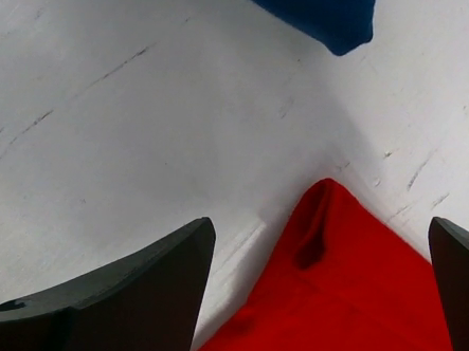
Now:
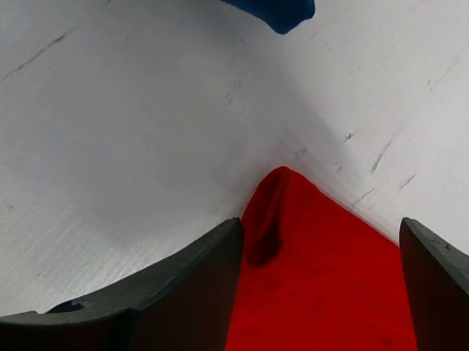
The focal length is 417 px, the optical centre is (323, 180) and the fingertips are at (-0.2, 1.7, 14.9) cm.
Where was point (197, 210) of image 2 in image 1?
[244, 217]
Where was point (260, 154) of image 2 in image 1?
[306, 167]
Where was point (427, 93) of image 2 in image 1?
[462, 117]
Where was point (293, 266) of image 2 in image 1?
[331, 274]
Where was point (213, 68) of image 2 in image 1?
[270, 84]
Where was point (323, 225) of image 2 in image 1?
[360, 236]
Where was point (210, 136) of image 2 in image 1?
[262, 148]
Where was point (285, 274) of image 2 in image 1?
[322, 280]
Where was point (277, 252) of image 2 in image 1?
[321, 257]
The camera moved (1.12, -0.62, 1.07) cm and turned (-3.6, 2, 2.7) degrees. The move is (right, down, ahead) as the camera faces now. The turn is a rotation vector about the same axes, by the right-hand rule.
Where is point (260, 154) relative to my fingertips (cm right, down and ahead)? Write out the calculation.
In image 1: (306, 167)
Lens distortion: small
Corrected for the turn = (306, 167) rotated by (3.6, -2, -2.7) degrees = (290, 142)
Parallax in x = 290 - 260 = 30 px
Pixels from centre = 290 - 323 = -33 px
Depth = (focal length * move right - pixels from centre * move ahead) / parallax = (417 * 1.12 - (-33) * 1.07) / 30 = (467.04 - (-35.31)) / 30 = 502.35 / 30 = 16.7 cm
Right of the camera = (x - centre x) * depth / focal length = (260 - 323) * 16.7 / 417 = -2.5 cm
Down from the camera = (y - centre y) * depth / focal length = (154 - 180) * 16.7 / 417 = -1.0 cm
From the fingertips = (right, down, depth) - fingertips = (-2.5, -1.0, 16.7) - (-0.2, 1.7, 14.9) = (-2.3, -2.7, 1.8) cm
Would closing now pinch that exact spot? no
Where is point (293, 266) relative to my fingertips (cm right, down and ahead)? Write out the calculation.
In image 1: (331, 274)
Lens distortion: small
Corrected for the turn = (331, 274) rotated by (3.6, -2, -2.7) degrees = (320, 247)
Parallax in x = 320 - 293 = 27 px
Pixels from centre = 320 - 323 = -3 px
Depth = (focal length * move right - pixels from centre * move ahead) / parallax = (417 * 1.12 - (-3) * 1.07) / 27 = (467.04 - (-3.21)) / 27 = 470.25 / 27 = 17.4 cm
Right of the camera = (x - centre x) * depth / focal length = (293 - 323) * 17.4 / 417 = -1.3 cm
Down from the camera = (y - centre y) * depth / focal length = (266 - 180) * 17.4 / 417 = 3.6 cm
From the fingertips = (right, down, depth) - fingertips = (-1.3, 3.6, 17.4) - (-0.2, 1.7, 14.9) = (-1.1, 1.9, 2.5) cm
Would closing now pinch that exact spot? no
